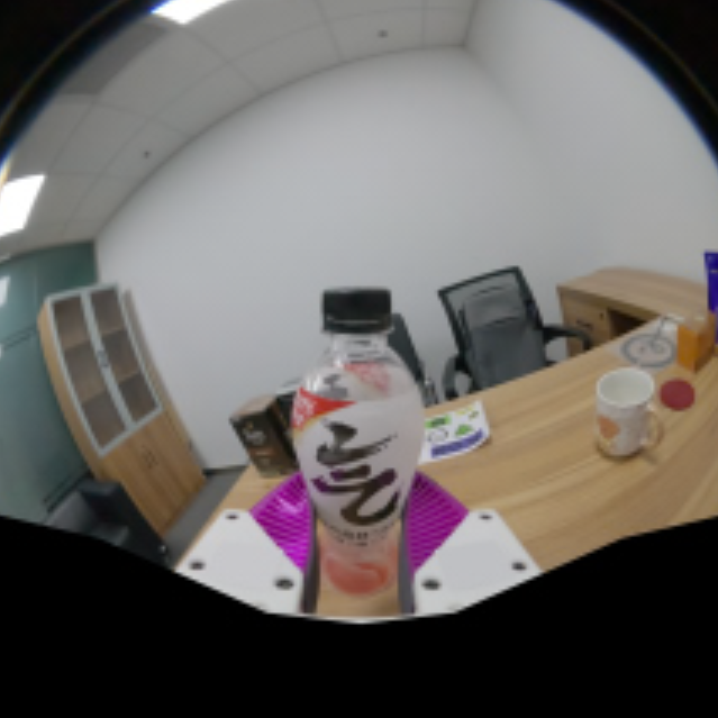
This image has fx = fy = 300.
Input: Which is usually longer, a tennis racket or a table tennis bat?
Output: A tennis racket
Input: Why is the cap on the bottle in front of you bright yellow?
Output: The bottle's cap isn't yellow; it is black.
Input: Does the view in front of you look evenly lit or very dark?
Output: The room looks evenly and fairly brightly lit, apart from the black areas around the edge of the image.
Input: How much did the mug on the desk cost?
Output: I can't tell what the mug cost from a photo.
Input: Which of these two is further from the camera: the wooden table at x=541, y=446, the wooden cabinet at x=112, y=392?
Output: the wooden cabinet
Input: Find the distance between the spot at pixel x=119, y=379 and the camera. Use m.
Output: 1.60m
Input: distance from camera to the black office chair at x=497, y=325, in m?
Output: 1.06m
